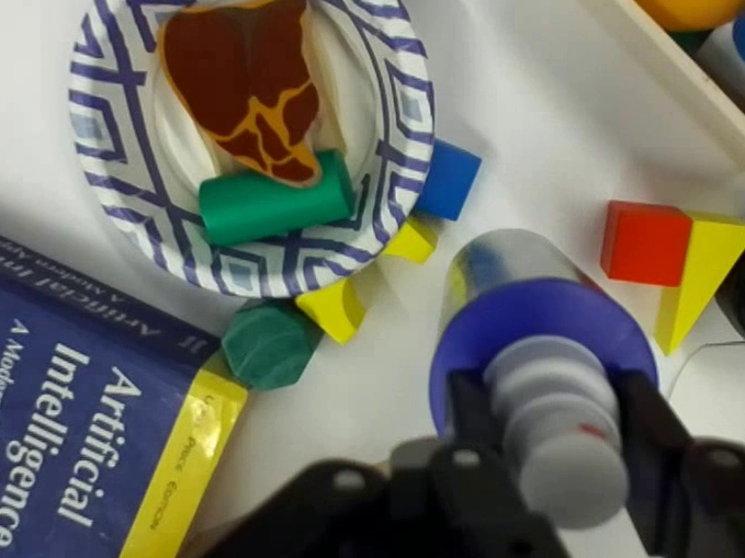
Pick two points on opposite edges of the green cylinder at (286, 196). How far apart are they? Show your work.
True size: about 6.3 cm
Edges: (201, 216), (351, 182)
Apparent size = sqrt((351 - 201)^2 + (216 - 182)^2) = 154 px
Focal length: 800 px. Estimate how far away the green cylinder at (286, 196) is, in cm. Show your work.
Distance from the camera = focal length * true size / apparent size = 800 * 6.3 / 154 = 32.7 cm
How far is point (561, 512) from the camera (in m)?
0.142
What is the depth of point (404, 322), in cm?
37.9
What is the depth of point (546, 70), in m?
0.340
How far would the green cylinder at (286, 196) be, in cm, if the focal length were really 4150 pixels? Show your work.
Distance from the camera = focal length * true size / apparent size = 4150 * 6.3 / 154 = 169.8 cm
